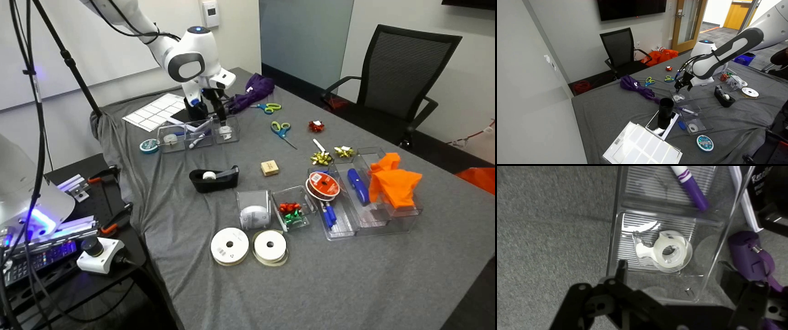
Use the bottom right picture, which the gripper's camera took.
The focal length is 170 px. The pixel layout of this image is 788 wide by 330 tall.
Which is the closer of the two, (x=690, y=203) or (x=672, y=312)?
(x=672, y=312)

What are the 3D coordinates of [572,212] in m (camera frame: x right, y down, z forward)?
(-0.093, -0.048, 0.223)

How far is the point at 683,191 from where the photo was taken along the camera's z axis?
0.751 ft

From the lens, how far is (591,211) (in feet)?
0.740

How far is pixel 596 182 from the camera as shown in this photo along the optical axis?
0.211 metres

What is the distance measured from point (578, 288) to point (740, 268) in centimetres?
24.4

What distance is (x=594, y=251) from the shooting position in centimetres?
25.1

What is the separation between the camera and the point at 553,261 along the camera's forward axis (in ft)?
0.814

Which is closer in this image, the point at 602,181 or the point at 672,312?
the point at 672,312

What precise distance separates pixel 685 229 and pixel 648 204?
7.0 cm

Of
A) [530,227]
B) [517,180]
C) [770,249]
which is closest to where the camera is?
[517,180]

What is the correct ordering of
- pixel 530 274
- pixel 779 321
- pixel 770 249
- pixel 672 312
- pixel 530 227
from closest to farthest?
1. pixel 672 312
2. pixel 779 321
3. pixel 530 227
4. pixel 530 274
5. pixel 770 249

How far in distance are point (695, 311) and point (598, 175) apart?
191mm

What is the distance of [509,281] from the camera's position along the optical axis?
25.1 cm

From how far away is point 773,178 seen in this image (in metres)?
0.184

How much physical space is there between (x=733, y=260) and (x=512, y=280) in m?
0.343

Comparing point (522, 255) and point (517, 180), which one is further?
point (522, 255)

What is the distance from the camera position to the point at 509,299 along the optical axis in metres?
0.264

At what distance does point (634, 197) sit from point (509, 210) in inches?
6.25

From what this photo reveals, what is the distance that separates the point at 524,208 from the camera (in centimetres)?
21.2

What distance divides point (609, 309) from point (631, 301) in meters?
0.036

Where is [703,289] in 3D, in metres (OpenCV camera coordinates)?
(0.116, 0.076, 0.315)

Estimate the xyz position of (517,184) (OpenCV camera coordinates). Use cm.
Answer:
(-14.9, -7.6, 19.9)
